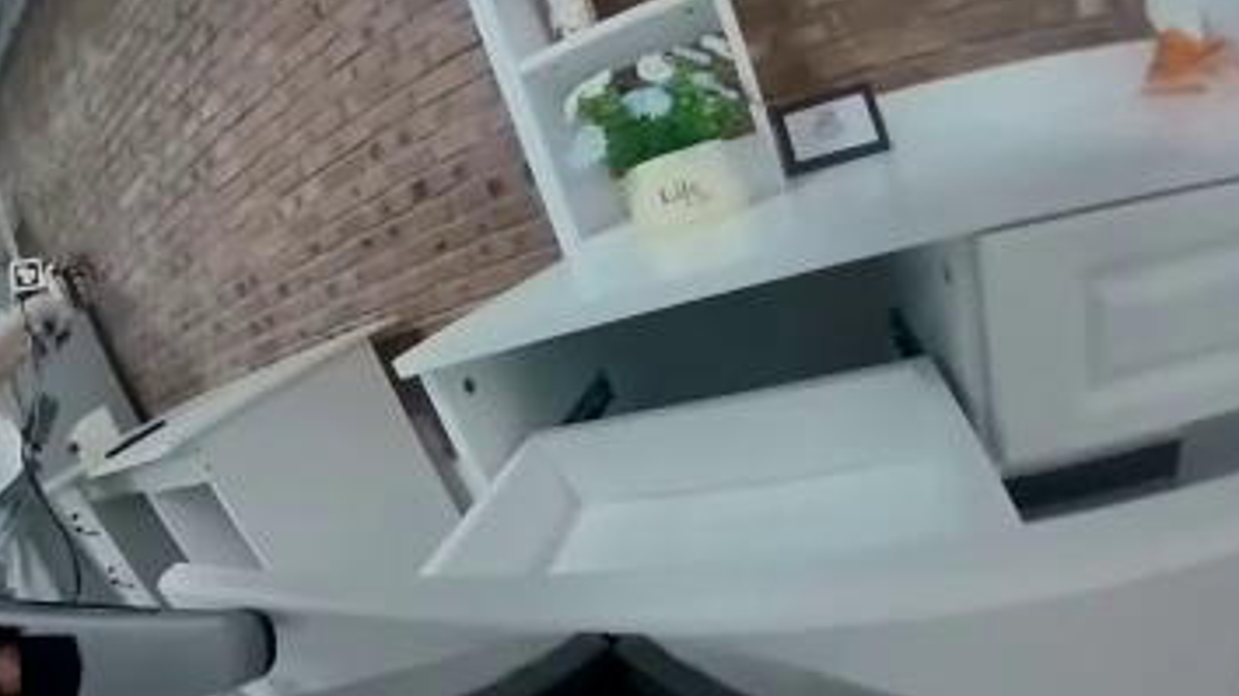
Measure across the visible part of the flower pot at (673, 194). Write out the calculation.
Real span ≈ 11.6 cm
Opposite edges: (628, 208), (737, 172)
Span in pixels = √((737 - 628)² + (208 - 172)²) = 115 px
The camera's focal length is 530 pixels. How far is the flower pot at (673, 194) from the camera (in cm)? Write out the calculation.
Depth = focal length × real span / span in pixels = 530 × 11.6 / 115 = 53.5 cm
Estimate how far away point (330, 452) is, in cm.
93.8
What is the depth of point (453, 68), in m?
0.94
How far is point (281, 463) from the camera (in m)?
0.83
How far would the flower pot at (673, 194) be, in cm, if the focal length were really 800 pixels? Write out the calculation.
Depth = focal length × real span / span in pixels = 800 × 11.6 / 115 = 80.7 cm
